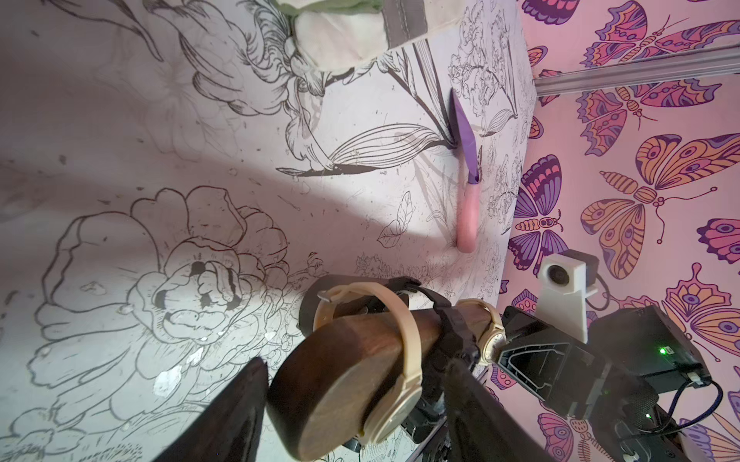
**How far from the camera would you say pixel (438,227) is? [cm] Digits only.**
34.0

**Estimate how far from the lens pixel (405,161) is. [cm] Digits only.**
25.7

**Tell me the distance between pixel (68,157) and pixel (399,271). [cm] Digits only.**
25.1

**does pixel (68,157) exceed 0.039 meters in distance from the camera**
Yes

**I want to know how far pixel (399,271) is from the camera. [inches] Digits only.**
11.1

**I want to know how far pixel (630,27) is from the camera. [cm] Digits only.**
50.6

